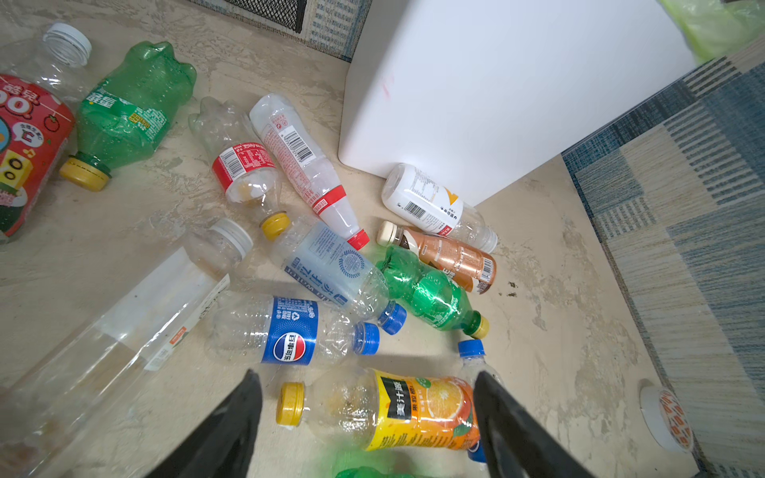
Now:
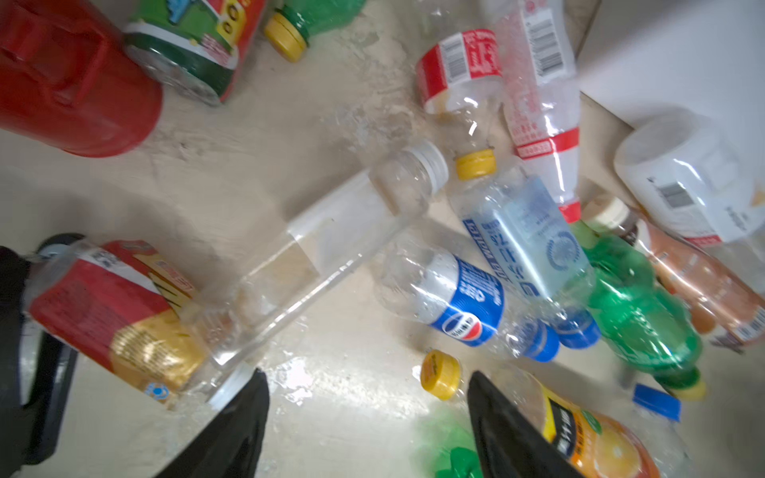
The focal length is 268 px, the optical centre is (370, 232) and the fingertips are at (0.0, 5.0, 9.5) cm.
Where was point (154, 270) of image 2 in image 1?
out of view
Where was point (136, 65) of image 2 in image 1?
out of view
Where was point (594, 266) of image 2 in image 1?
[383, 268]
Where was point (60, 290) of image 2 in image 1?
out of view
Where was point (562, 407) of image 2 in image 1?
[395, 380]
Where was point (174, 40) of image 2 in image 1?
out of view
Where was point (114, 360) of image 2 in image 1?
out of view
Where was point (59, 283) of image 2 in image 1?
out of view
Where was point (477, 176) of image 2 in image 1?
[278, 232]
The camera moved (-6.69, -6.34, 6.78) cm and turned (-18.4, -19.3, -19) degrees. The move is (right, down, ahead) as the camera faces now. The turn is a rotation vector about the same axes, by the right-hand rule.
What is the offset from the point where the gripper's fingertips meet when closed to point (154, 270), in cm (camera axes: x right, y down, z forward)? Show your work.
In image 1: out of view, so can't triangulate
Depth by eye: about 17.1 cm
Right of the camera = (x - centre x) * depth / focal length = (154 - 370) * 17.1 / 268 = -13.8 cm
Down from the camera = (y - centre y) * depth / focal length = (270 - 232) * 17.1 / 268 = 2.4 cm
Offset = (right, down, depth) - fingertips = (-13.8, 2.4, 17.1) - (0.0, 5.0, 9.5) = (-13.8, -2.6, 7.6) cm
Would the fingertips close on that exact spot? no
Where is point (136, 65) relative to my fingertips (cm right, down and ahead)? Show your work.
In image 1: out of view, so can't triangulate
Depth by eye: about 17.3 cm
Right of the camera: about -15.2 cm
Down from the camera: about -10.2 cm
Offset = (right, down, depth) - fingertips = (-15.2, -10.2, 17.3) - (0.0, 5.0, 9.5) = (-15.2, -15.2, 7.8) cm
Would the fingertips close on that exact spot? no
